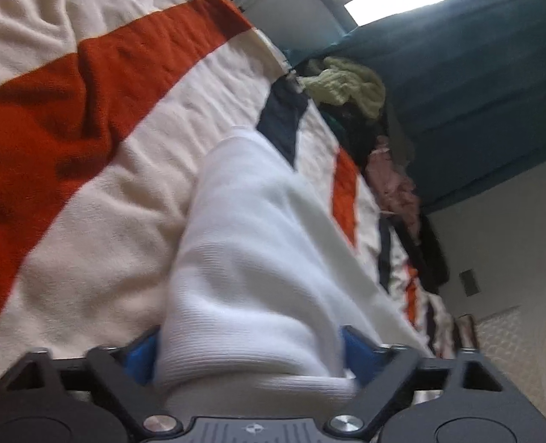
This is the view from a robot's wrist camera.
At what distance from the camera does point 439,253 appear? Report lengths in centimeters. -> 189.1
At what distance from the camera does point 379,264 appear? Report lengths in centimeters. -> 68.3
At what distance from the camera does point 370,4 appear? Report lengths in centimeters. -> 143.1
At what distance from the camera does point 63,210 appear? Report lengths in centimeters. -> 13.5
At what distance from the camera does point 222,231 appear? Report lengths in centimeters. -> 15.8
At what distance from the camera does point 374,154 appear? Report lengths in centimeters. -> 141.8
